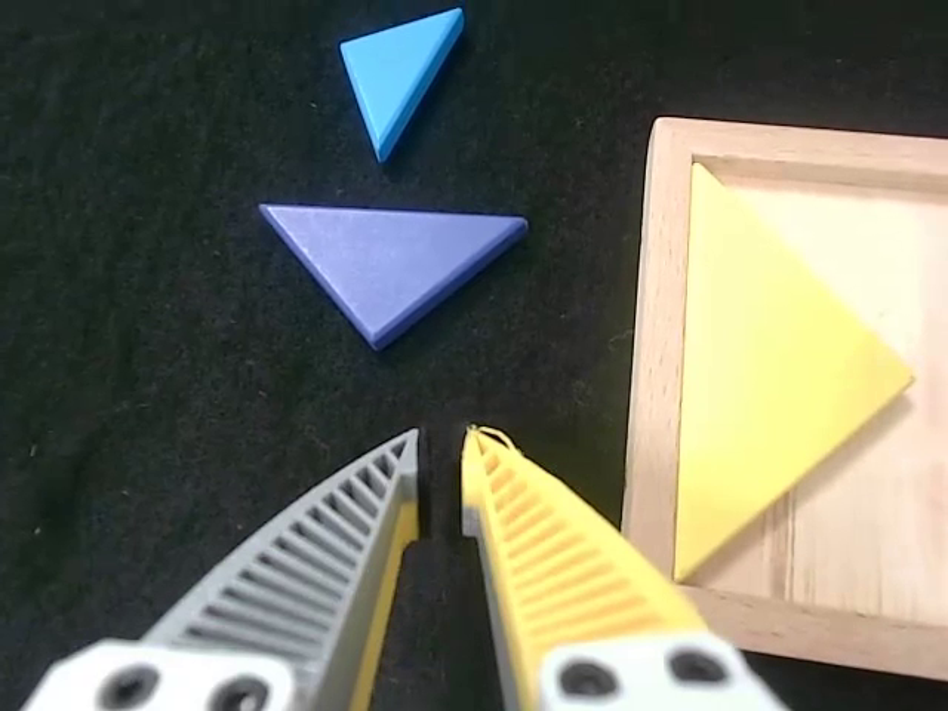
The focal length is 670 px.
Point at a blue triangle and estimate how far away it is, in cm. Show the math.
Pixel: (387, 267)
Opposite edges: (387, 344), (394, 211)
Span in pixels = sqrt((394 - 387)^2 + (344 - 211)^2) = 133 px
Actual span ≈ 3.2 cm
Depth = focal length * actual span / span in pixels = 670 * 3.2 / 133 = 16.1 cm
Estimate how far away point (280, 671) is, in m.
0.073
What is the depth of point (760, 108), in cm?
17.1
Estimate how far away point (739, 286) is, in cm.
15.5
